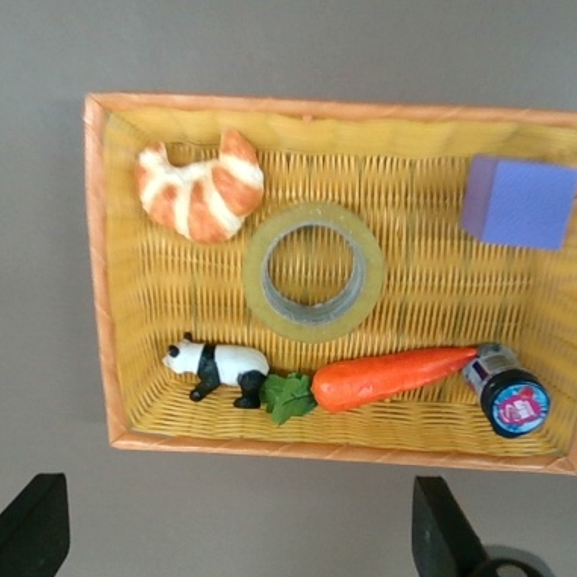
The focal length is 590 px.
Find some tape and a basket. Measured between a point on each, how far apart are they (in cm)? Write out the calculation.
Tape: pixel (321, 321), depth ≈ 46.7 cm
Basket: pixel (391, 162), depth ≈ 48.3 cm
Offset in the image plane ≈ 14.3 cm
Depth offset = 48.3 − 46.7 = 1.6 cm
Distance = √(offset in the image plane² + depth offset²) = √(14.3² + 1.6²) = 14.4 cm
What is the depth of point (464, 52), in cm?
46.2
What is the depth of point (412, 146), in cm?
45.8
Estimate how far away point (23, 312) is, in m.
0.53
